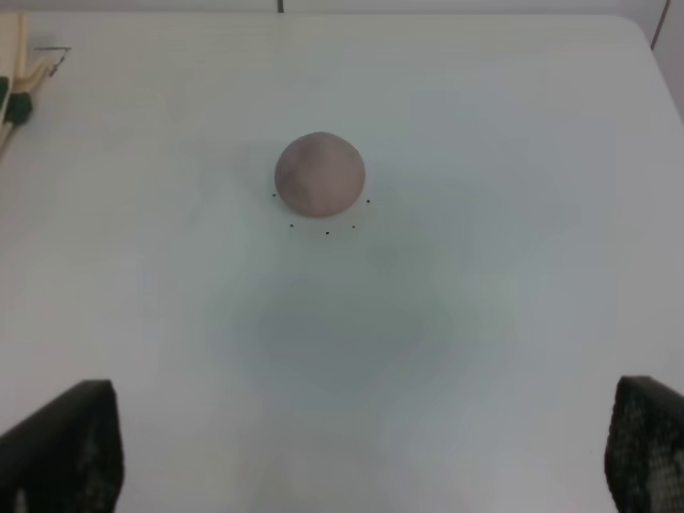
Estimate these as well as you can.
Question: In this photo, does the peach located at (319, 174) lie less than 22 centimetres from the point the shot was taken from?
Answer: no

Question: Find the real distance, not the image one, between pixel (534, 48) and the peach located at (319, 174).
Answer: 31.0 centimetres

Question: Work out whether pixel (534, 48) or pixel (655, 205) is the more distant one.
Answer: pixel (534, 48)

